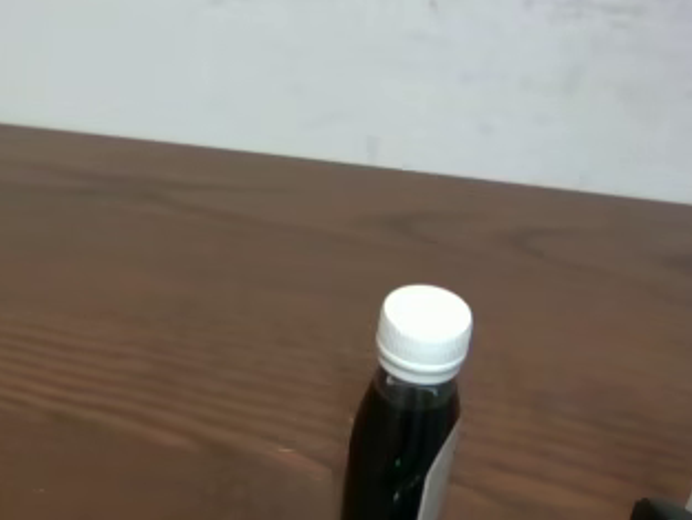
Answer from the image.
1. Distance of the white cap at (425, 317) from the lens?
~0.230 m.
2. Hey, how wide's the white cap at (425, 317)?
~0.028 m.
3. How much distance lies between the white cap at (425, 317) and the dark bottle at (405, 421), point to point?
~0.037 m.
